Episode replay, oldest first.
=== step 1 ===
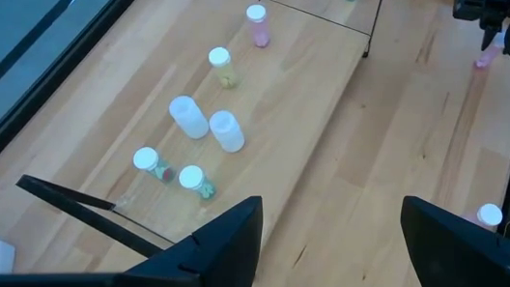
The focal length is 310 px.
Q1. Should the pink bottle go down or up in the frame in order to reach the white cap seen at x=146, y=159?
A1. down

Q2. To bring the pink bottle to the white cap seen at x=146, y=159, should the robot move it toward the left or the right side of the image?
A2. left

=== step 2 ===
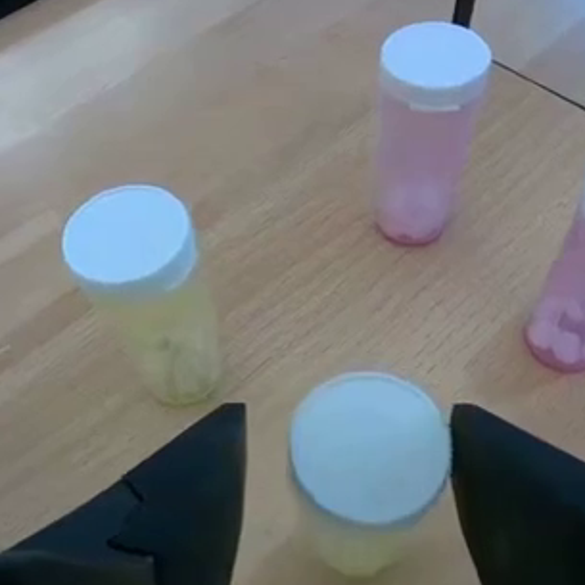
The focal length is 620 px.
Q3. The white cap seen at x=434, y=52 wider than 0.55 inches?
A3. yes

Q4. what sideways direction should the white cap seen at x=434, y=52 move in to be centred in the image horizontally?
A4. left

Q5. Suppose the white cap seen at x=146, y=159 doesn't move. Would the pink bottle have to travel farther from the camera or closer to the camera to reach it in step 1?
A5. closer

